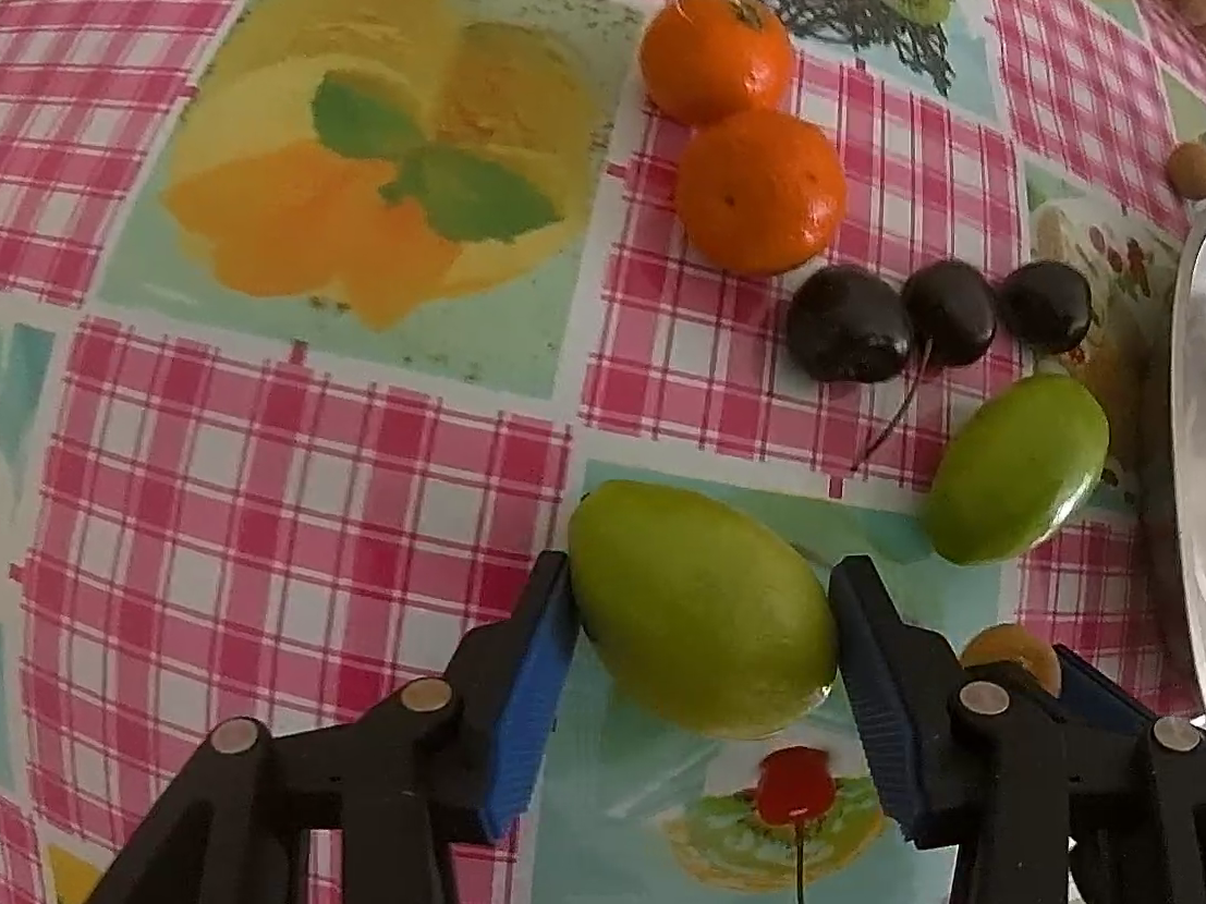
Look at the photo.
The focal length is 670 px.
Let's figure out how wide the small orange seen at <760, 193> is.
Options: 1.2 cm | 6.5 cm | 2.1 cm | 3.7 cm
3.7 cm
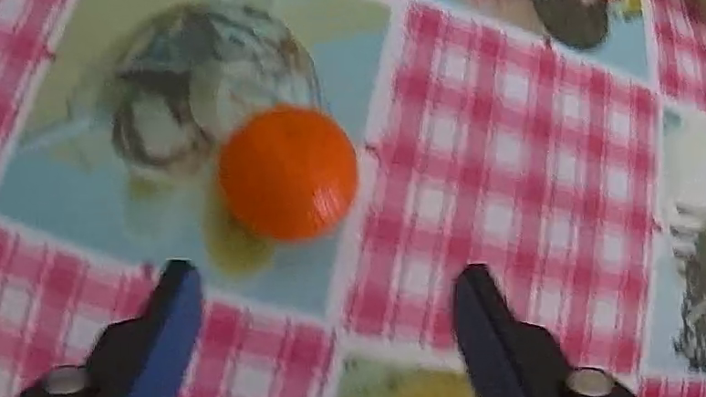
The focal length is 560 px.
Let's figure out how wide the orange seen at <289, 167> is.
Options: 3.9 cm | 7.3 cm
3.9 cm
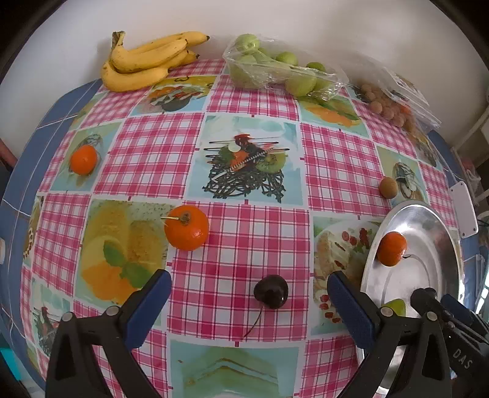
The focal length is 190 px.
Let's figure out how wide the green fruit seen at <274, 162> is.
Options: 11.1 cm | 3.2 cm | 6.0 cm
3.2 cm
